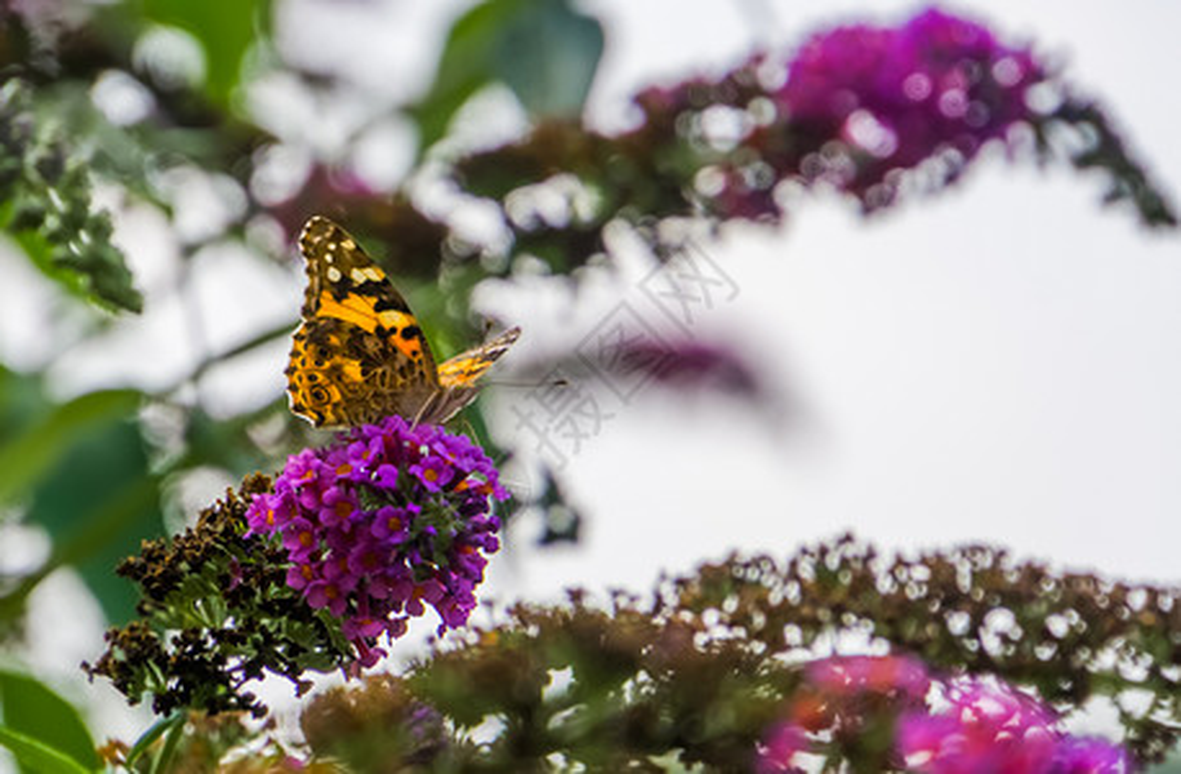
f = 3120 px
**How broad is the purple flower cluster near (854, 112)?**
~3.6 centimeters.

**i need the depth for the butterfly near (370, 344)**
~46.3 centimeters.

